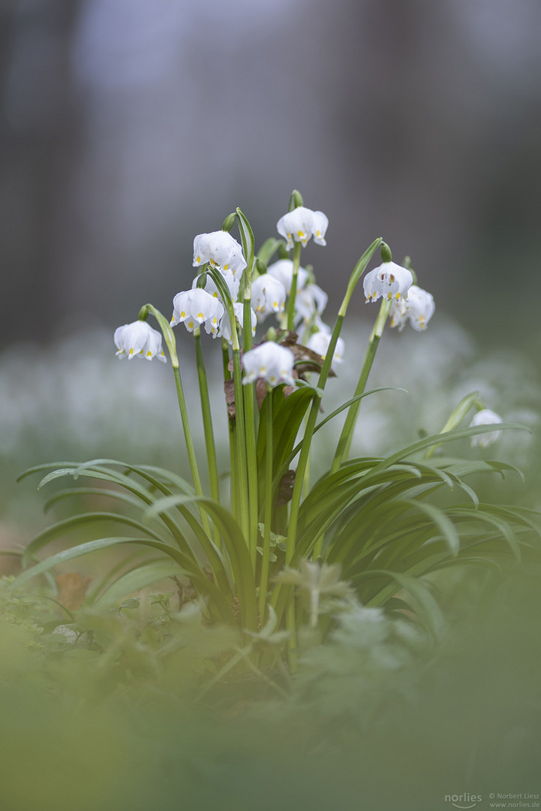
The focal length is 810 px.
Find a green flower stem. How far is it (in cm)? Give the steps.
Pixel: (318, 399)
Edges: (273, 604), (380, 236)
Apparent size = sqrt((380 - 273)^2 + (604 - 236)^2) = 383 px
Actual size: about 17.8 cm
Depth = focal length * actual size / apparent size = 810 * 17.8 / 383 = 37.6 cm
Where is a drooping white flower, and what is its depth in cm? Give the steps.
Pixel: (218, 251)
Edges: (193, 242), (245, 261)
Apparent size = sqrt((245 - 193)^2 + (261 - 242)^2) = 55 px
Actual size: about 2.5 cm
Depth = focal length * actual size / apparent size = 810 * 2.5 / 55 = 36.8 cm
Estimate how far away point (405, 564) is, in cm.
39.6
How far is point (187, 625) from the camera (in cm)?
33.0
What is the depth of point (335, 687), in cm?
29.7
